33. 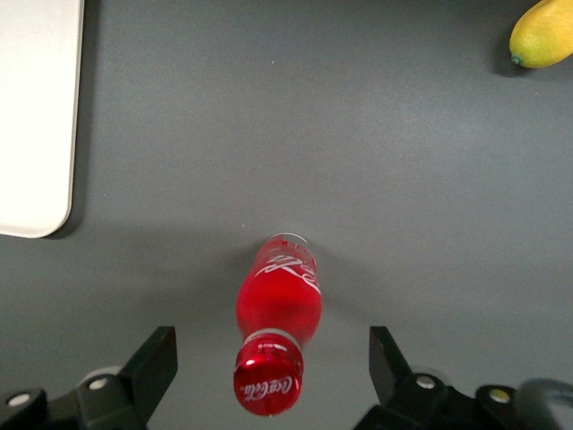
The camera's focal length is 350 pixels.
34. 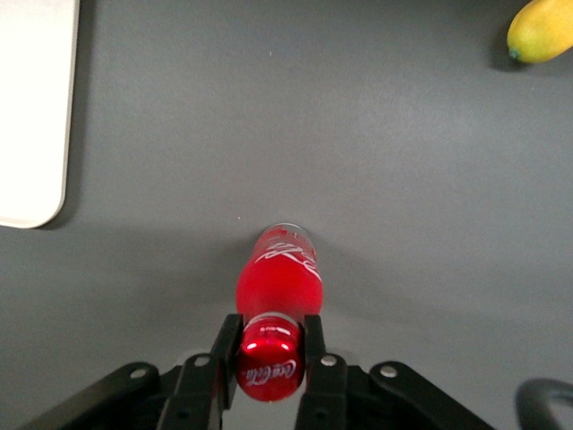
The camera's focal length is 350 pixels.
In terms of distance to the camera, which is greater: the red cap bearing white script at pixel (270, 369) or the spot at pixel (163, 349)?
the spot at pixel (163, 349)

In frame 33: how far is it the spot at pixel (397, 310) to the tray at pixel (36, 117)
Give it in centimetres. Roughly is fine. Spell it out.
thirty-six centimetres

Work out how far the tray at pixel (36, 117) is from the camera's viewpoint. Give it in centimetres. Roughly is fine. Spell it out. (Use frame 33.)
twenty-nine centimetres

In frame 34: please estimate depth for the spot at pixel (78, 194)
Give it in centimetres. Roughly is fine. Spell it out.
thirty centimetres

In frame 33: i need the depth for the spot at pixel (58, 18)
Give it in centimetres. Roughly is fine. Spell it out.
twenty-eight centimetres

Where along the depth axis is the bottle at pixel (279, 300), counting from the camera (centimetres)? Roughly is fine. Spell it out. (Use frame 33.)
eighteen centimetres

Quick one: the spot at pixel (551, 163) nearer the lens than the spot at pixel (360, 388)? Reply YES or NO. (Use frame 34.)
NO

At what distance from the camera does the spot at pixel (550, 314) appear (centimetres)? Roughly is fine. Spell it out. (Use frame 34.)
thirty-three centimetres

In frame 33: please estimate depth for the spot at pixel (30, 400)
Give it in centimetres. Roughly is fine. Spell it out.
nine centimetres

